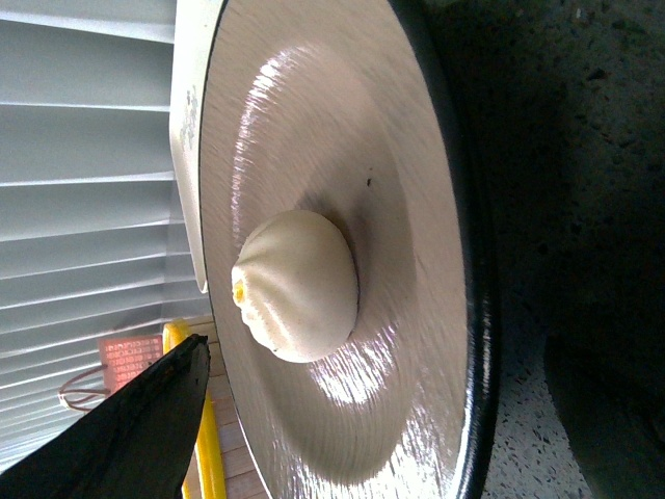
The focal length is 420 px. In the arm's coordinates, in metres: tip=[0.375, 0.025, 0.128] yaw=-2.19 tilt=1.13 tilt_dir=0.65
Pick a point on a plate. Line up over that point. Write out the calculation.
Plate: at (326, 119)
Going straight down, the gripper lands at: (512, 314)
Error right in the image ≈ -0.071 m
Error up in the image ≈ 0.058 m
Image right, in the arm's axes = (cos(yaw), sin(yaw)) = (cos(-2.19), sin(-2.19)) = (-0.580, -0.814)
Image up, in the arm's axes = (-sin(yaw), cos(yaw)) = (0.814, -0.580)
Move = error right * image right + error up * image up = -0.071 * (-0.580, -0.814) + 0.058 * (0.814, -0.580) = (0.088, 0.024) m
New position = tip + move = (0.375, 0.025) + (0.088, 0.024) = (0.463, 0.049) m
Distance to move = sqrt(0.088^2 + 0.024^2) = 0.091 m
Lined up already (within 0.02 m)? 0.091 >= 0.02, so no
